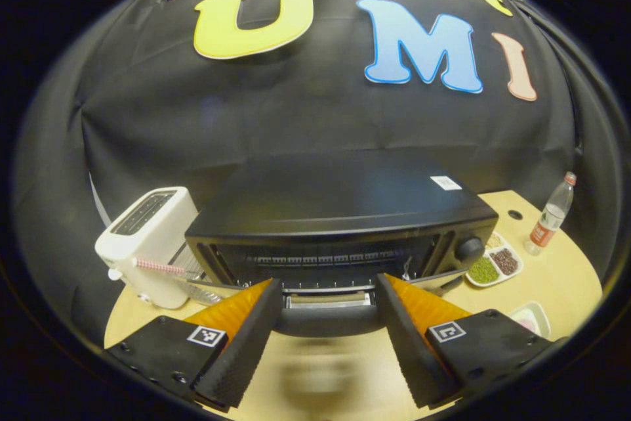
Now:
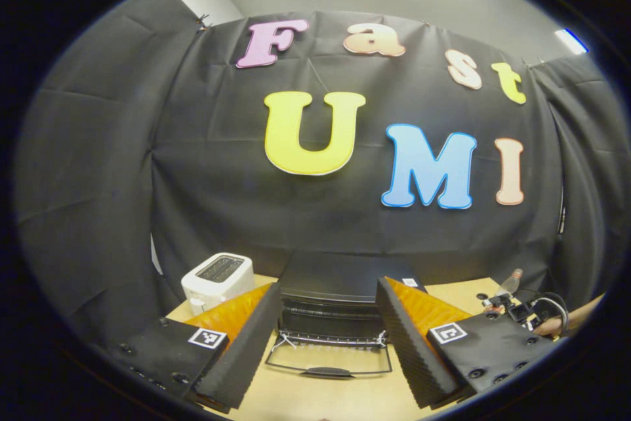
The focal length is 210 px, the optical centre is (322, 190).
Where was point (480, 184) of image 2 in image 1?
[487, 70]
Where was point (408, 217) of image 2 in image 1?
[406, 98]
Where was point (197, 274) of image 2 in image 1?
[115, 230]
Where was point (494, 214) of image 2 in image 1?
[509, 108]
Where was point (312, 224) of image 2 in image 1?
[270, 123]
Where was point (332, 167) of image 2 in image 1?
[287, 38]
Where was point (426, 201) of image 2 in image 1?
[426, 78]
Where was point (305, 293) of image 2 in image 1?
[249, 221]
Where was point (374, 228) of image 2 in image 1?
[362, 117]
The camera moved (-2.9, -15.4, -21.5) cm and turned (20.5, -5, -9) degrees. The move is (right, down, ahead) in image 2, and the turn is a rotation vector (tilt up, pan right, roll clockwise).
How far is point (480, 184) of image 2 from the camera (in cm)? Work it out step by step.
Match in image 1: (487, 70)
Lens distortion: too large to triangulate
Estimated depth ≈ 65.3 cm
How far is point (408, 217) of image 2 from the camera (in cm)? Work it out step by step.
Match in image 1: (406, 98)
Lens distortion: too large to triangulate
Estimated depth ≈ 69.3 cm
